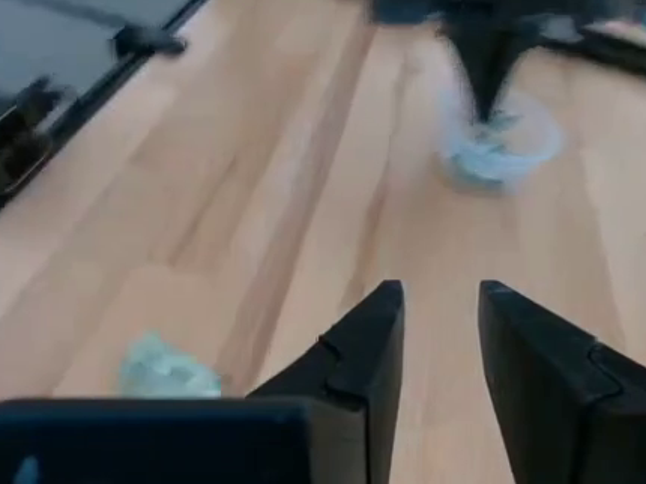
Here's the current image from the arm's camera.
- my fingertips and the packet: how far apart (mm)? A rough figure will do. Format: JSON
- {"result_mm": 204}
